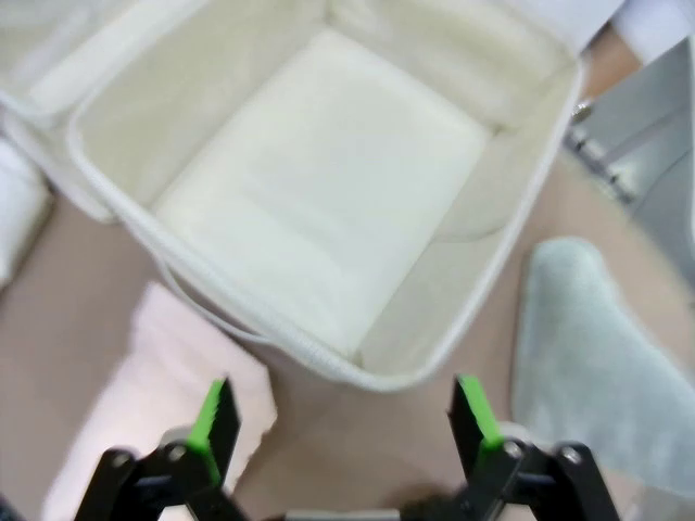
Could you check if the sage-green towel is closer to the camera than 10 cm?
no
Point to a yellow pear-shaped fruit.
not in frame
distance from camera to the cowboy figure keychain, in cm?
no cowboy figure keychain in view
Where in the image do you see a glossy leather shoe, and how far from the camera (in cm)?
not in view
